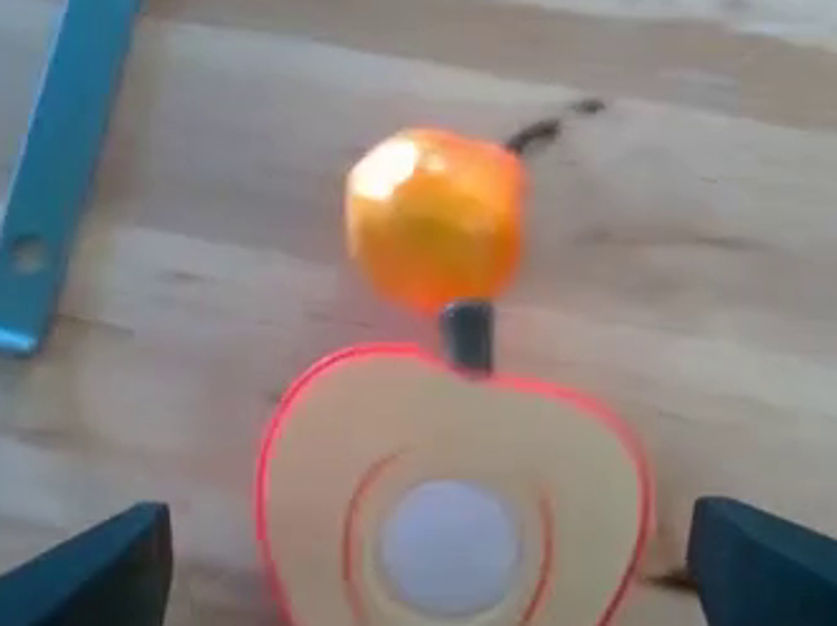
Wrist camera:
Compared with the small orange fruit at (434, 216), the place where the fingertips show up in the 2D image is lower.
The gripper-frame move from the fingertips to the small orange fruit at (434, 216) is 0.0 inches to the left, 1.4 inches up and 1.3 inches forward.
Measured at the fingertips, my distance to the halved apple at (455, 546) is 0.3 inches.
